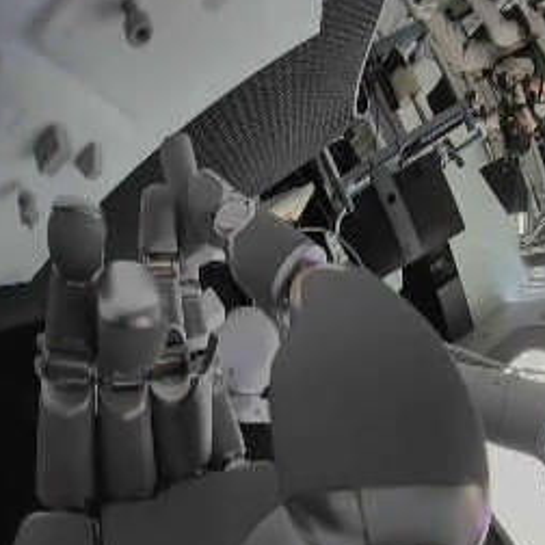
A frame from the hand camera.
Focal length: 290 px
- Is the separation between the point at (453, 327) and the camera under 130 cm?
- Nope.
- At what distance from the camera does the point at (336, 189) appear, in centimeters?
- The point at (336, 189) sits about 114.7 cm away.
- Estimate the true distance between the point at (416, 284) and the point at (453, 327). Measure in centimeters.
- About 63.2 cm, straight-line.
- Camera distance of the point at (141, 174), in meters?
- Roughly 0.277 m from the viewpoint.
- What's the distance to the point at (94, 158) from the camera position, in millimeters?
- About 173 mm from the camera.
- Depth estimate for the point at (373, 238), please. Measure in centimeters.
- 120.5 cm.
